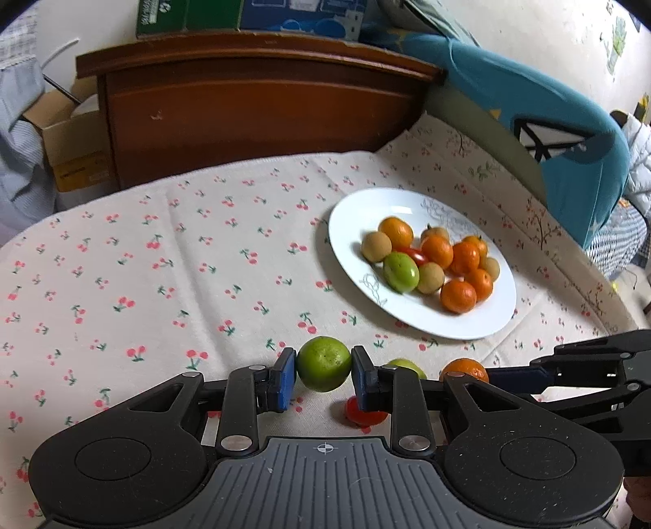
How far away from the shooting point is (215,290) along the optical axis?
217mm

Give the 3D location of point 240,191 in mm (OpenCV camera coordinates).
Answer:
(-91, -95, 303)

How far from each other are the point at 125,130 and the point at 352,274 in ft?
1.014

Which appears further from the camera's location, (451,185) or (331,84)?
(451,185)

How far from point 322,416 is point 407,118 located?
0.439 m

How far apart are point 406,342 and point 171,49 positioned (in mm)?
359

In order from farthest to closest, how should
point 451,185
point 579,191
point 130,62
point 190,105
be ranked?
1. point 451,185
2. point 190,105
3. point 579,191
4. point 130,62

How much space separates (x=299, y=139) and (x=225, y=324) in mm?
291

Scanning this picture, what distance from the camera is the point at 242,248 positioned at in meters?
0.252

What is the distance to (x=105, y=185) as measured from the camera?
0.400 m

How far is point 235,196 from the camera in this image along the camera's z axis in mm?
297

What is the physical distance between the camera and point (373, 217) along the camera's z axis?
0.310 meters

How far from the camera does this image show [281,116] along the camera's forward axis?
346 mm

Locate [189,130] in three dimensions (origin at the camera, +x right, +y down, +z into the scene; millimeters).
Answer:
(-166, -182, 308)

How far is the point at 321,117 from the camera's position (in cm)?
37.0

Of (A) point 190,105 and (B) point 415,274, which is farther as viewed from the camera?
(A) point 190,105

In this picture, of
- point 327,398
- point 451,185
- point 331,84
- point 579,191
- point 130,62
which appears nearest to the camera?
point 327,398

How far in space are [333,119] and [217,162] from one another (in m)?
0.169

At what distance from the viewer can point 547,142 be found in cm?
25.7

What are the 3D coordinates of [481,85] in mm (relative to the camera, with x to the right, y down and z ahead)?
(211, -266, 311)

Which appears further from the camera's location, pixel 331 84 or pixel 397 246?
pixel 331 84

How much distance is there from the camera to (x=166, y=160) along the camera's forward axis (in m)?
0.323

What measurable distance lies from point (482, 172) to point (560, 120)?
134 mm
